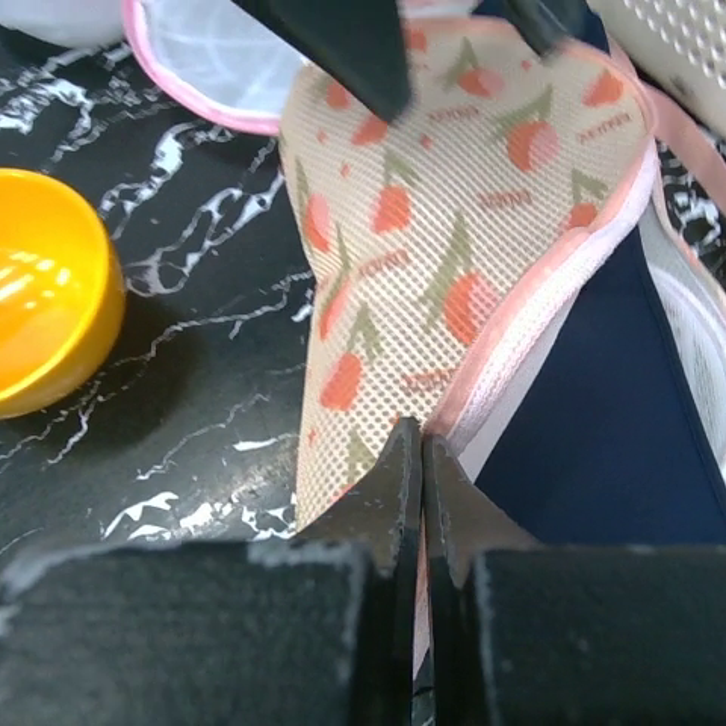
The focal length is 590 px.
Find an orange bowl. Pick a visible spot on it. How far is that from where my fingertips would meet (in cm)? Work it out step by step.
Where the fingertips would meet: at (422, 446), depth ≈ 14.9 cm
Orange bowl: at (32, 286), depth ≈ 27.7 cm
Ahead = object depth − fingertip depth = 27.7 − 14.9 = 12.8 cm
Right of the fingertips ≈ -18.6 cm
Down from the fingertips ≈ -5.9 cm
Total distance = √(ahead² + right² + down²) = √(12.8² + (-18.6)² + (-5.9)²) = 23.3 cm
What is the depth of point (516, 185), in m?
0.24
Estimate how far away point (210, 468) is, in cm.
26.7
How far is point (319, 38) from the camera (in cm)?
19.5
